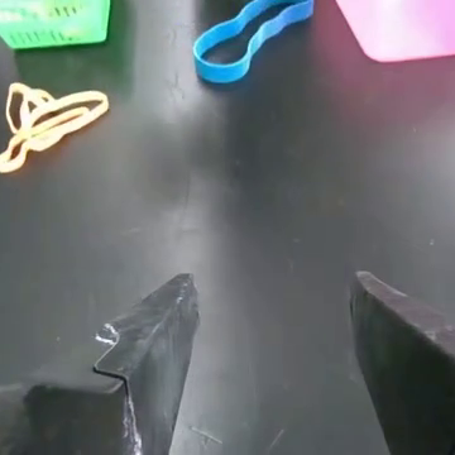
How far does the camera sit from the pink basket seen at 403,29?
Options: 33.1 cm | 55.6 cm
33.1 cm
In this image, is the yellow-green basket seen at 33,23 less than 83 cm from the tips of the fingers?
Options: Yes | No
Yes
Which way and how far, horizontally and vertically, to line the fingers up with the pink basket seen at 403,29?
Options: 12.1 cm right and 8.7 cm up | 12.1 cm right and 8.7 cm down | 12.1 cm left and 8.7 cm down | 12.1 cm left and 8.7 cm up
12.1 cm right and 8.7 cm up
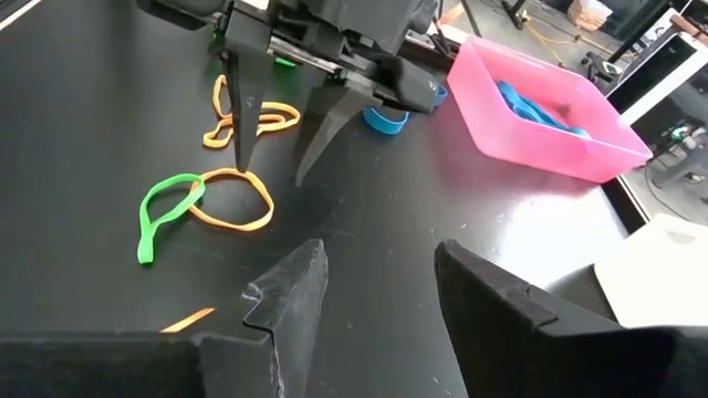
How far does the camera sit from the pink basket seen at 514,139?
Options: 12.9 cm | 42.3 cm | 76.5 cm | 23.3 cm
42.3 cm
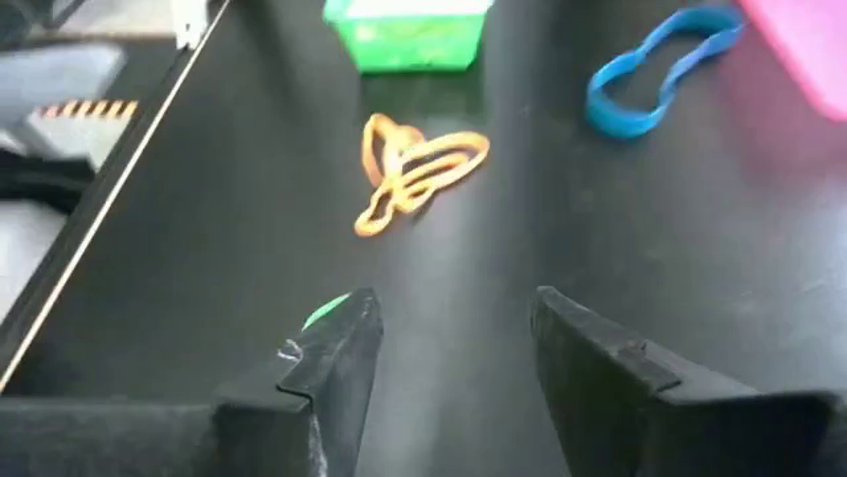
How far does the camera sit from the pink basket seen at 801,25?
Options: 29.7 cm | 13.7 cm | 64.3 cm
29.7 cm
